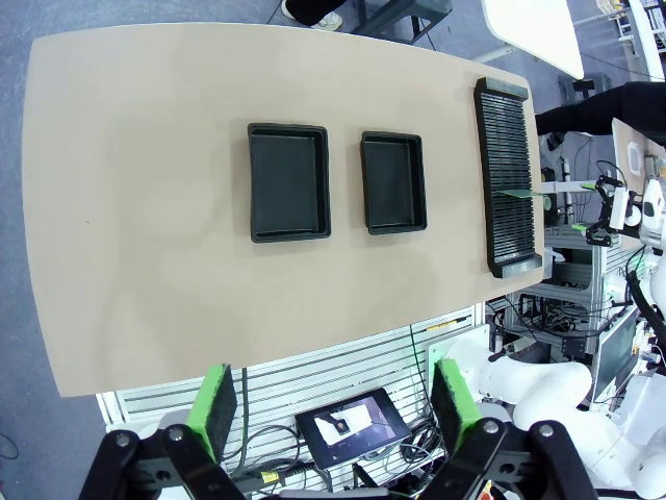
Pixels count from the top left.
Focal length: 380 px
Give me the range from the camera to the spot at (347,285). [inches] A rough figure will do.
27 inches
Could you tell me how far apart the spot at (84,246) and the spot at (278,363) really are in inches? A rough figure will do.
19 inches
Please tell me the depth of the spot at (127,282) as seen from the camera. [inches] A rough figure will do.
21 inches
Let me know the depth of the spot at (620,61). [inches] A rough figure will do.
125 inches
